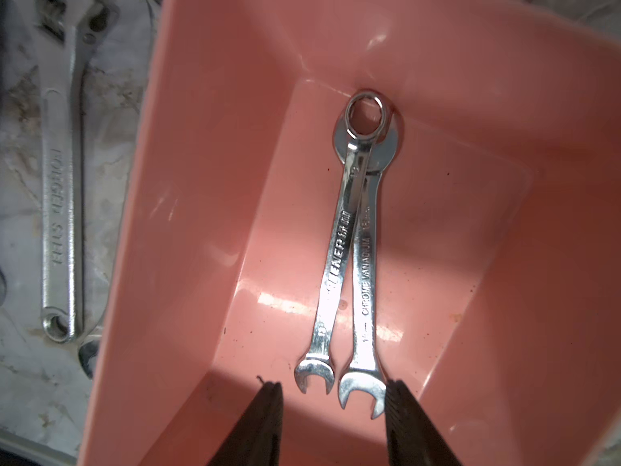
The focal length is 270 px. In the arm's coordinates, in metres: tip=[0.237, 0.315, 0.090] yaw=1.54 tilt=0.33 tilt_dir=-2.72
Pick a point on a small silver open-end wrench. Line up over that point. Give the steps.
Small silver open-end wrench: pixel (314, 363)
Going straight down, the gripper lands at: (353, 313)
Error right in the image ~ -0.024 m
Error up in the image ~ -0.033 m
Image right, in the arm's axes = (cos(yaw), sin(yaw)) = (cos(1.54), sin(1.54)) = (0.031, 1.000)
Image up, in the arm's axes = (-sin(yaw), cos(yaw)) = (-1.000, 0.031)
Move = error right * image right + error up * image up = -0.024 * (0.031, 1.000) + (-0.033) * (-1.000, 0.031) = (0.032, -0.025) m
New position = tip + move = (0.237, 0.315) + (0.032, -0.025) = (0.269, 0.290) m
Length of the move = sqrt(0.032**2 + (-0.025)**2) = 0.041 m
Lined up before moving (within 0.02 m)? 0.041 >= 0.02, so no
